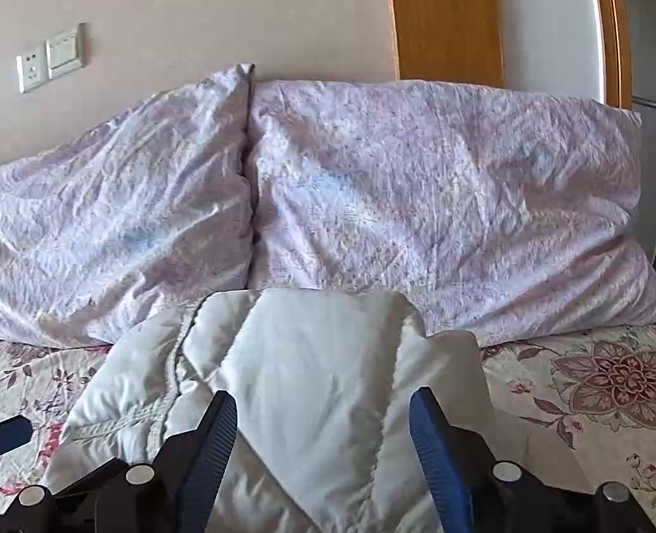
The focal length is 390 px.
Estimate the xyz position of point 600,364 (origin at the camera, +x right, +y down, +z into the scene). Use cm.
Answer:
(32.3, 10.7, 36.9)

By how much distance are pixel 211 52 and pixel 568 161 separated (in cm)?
53.2

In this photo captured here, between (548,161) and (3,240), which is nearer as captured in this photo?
(548,161)

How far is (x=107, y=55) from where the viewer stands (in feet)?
1.705

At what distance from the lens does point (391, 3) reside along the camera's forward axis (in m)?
0.475

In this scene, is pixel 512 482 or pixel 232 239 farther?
pixel 232 239

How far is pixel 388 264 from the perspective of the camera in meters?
0.443

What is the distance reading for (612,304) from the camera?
0.404 meters

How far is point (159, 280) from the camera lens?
1.500 ft

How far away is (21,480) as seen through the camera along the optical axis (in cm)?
26.7

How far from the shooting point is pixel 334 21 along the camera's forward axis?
50.0 cm

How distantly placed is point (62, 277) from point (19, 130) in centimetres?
37.6

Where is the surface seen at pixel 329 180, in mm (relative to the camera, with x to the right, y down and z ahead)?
(2, -98, 438)

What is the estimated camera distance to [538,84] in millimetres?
506

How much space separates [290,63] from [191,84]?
14.8cm

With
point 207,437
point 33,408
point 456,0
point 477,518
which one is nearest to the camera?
point 477,518

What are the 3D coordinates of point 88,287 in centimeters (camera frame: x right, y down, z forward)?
(-33.6, 2.3, 47.5)

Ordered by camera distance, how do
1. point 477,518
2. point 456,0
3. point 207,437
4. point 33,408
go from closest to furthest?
point 477,518, point 207,437, point 33,408, point 456,0

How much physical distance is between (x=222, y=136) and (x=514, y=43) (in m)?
0.457

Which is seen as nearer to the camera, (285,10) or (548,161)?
(548,161)

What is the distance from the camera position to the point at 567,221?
1.353 ft

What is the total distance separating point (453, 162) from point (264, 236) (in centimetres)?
24.9

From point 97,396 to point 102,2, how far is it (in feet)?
2.169
